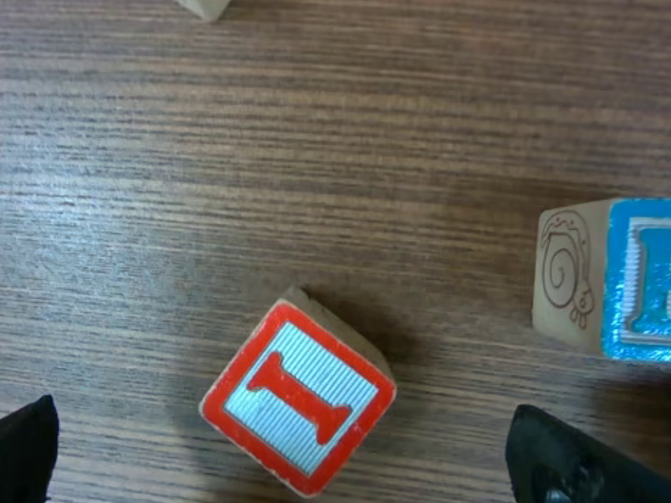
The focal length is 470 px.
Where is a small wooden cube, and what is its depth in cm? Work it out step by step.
Pixel: (302, 394)
Edges: (243, 346), (361, 439)
Span in the image = sqrt((361 - 243)^2 + (439 - 346)^2) = 150 px
Actual span ≈ 3.0 cm
Distance = focal length * actual span / span in the image = 470 * 3.0 / 150 = 9.4 cm
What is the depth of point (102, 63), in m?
0.128
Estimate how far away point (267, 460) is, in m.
0.093
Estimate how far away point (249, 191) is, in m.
0.124
